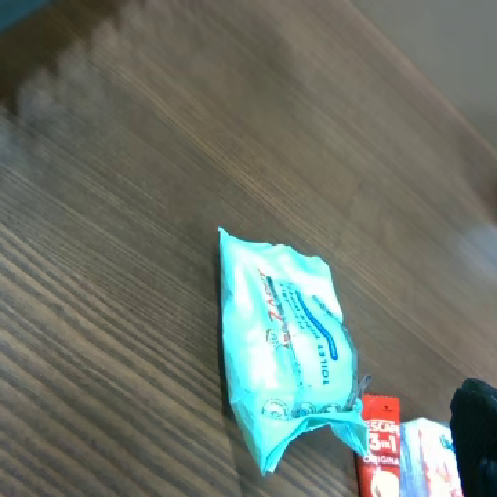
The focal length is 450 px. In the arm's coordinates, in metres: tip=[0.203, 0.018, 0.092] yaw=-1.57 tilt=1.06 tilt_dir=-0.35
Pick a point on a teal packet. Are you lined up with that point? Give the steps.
Teal packet: at (296, 388)
Spot straight below the gripper: (71, 447)
Error right in the picture ≈ 0.086 m
Error up in the picture ≈ 0.027 m
Picture right, in the arm's axes = (cos(yaw), sin(yaw)) = (cos(-1.57), sin(-1.57)) = (0.001, -1.000)
Picture up, in the arm's axes = (-sin(yaw), cos(yaw)) = (1.000, 0.001)
Move = error right × picture right + error up × picture up = 0.086 × (0.001, -1.000) + 0.027 × (1.000, 0.001) = (0.027, -0.086) m
New position = tip + move = (0.203, 0.018) + (0.027, -0.086) = (0.230, -0.068) m
Length of the move = √(0.027² + (-0.086)²) = 0.090 m
Lined up (within 0.02 m)? 0.090 ≥ 0.02, so no
